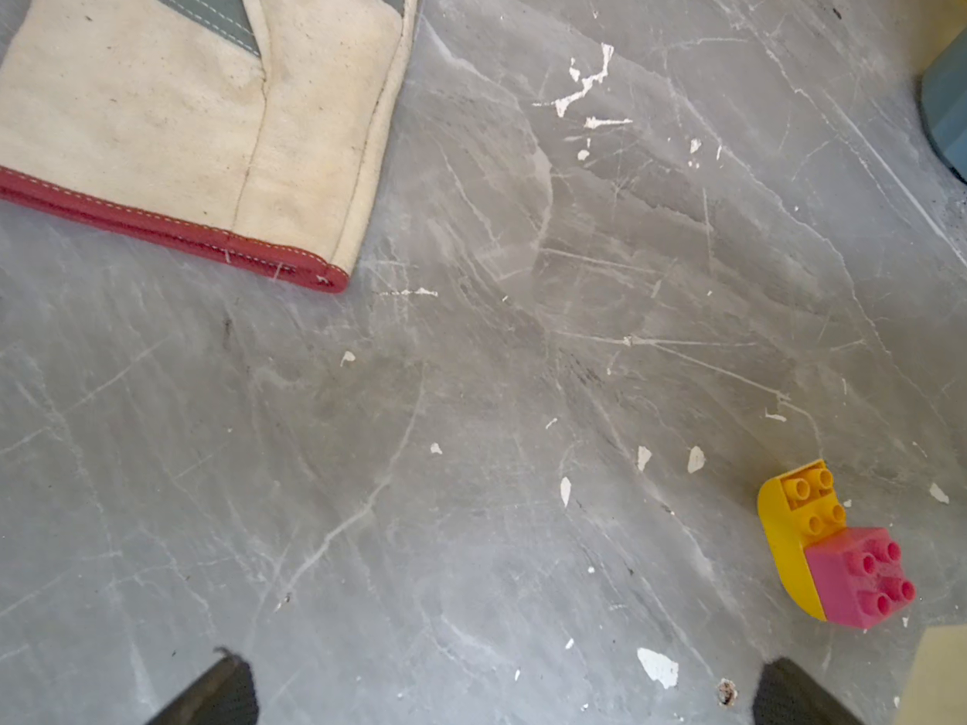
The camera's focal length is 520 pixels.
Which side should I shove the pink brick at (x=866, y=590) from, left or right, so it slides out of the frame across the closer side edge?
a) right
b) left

b

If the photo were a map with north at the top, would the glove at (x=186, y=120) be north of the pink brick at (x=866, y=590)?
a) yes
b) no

a

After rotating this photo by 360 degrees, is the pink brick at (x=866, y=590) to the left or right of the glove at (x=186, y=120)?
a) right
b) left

a

